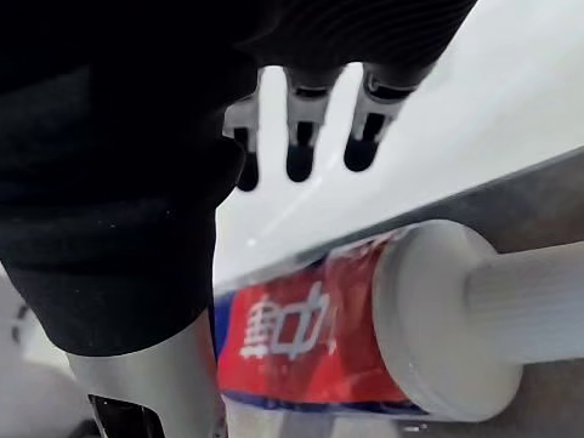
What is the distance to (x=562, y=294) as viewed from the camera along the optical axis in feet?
0.341

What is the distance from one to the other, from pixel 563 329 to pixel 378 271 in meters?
0.048

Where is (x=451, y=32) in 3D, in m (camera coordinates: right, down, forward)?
(0.032, -0.038, 0.078)

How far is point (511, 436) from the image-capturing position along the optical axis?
120mm

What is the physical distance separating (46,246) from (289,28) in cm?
5.3

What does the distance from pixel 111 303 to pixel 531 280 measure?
0.360 feet

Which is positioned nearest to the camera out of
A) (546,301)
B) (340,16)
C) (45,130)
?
(45,130)

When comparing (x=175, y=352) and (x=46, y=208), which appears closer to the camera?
(x=46, y=208)

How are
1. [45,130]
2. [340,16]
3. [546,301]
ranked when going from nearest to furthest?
[45,130] → [340,16] → [546,301]

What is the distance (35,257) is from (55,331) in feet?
0.062

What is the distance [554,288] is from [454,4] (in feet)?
0.269

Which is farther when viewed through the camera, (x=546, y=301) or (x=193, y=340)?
(x=546, y=301)

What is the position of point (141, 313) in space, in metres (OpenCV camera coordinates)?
(-0.026, 0.016, 0.062)

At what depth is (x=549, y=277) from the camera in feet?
0.352

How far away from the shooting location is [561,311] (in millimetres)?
102

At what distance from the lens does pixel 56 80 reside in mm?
41

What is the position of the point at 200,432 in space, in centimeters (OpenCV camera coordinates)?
(-2.2, 5.1, 8.7)

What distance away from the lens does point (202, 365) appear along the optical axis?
0.080 meters

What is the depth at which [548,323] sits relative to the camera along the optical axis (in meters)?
0.103

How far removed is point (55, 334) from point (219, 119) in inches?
1.85

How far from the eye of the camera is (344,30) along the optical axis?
6.8cm

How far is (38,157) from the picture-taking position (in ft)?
0.144

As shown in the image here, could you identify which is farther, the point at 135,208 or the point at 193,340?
the point at 193,340
